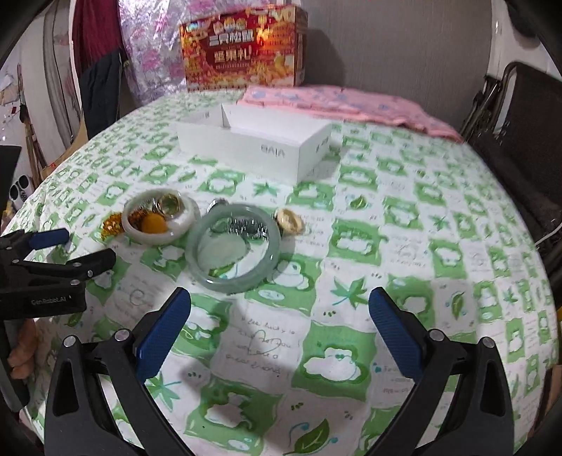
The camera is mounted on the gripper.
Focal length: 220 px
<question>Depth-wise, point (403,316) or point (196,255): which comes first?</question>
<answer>point (403,316)</answer>
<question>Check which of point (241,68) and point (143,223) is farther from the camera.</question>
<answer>point (241,68)</answer>
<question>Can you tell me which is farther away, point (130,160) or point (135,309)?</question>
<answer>point (130,160)</answer>
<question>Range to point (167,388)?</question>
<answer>around 88 millimetres</answer>
